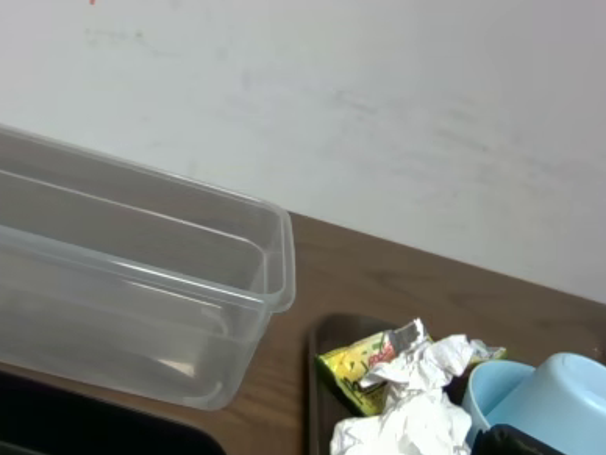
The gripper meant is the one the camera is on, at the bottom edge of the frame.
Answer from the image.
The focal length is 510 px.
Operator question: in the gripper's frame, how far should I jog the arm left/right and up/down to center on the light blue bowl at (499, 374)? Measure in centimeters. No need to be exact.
It's 18 cm to the right and 14 cm down in the gripper's frame.

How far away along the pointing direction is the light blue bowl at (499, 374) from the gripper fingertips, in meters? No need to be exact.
Roughly 0.21 m ahead of the tips.

